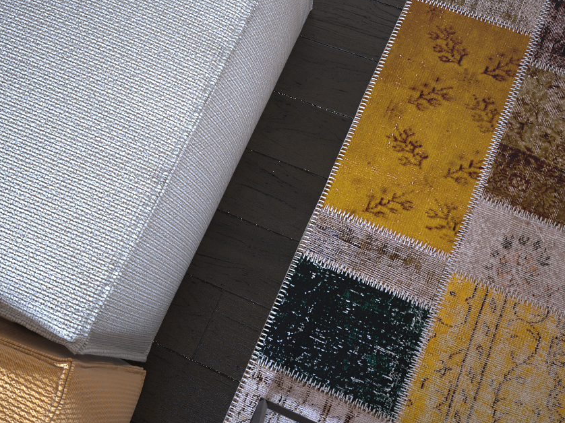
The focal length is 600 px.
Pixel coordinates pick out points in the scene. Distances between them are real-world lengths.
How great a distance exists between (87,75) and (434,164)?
71 centimetres

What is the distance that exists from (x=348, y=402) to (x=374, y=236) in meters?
0.33

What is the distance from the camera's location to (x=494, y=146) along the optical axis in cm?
125

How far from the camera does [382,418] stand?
3.67 ft

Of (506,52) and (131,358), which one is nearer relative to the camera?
(131,358)

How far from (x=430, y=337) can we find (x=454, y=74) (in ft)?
1.88

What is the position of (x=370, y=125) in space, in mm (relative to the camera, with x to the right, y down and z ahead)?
(190, -186, 1287)

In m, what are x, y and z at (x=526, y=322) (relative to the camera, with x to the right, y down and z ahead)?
(0.47, 0.21, 1.15)

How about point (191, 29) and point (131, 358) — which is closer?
point (191, 29)

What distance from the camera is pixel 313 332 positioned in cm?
117

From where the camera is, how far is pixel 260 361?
116 centimetres

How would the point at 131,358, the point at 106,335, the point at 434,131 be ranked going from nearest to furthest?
the point at 106,335 → the point at 131,358 → the point at 434,131

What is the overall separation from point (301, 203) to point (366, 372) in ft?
1.20

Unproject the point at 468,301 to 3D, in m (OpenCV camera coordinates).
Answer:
(0.36, 0.18, 1.17)

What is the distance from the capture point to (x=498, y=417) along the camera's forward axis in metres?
1.10

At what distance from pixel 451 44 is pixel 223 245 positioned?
2.21ft

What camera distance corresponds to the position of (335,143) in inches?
50.9

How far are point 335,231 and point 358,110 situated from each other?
28 cm

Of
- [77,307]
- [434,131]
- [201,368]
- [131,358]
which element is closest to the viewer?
[77,307]

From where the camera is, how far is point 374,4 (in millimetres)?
1384

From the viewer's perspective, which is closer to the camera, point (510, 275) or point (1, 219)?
point (1, 219)

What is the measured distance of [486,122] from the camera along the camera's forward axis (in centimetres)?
127

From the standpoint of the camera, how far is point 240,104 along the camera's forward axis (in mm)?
1074
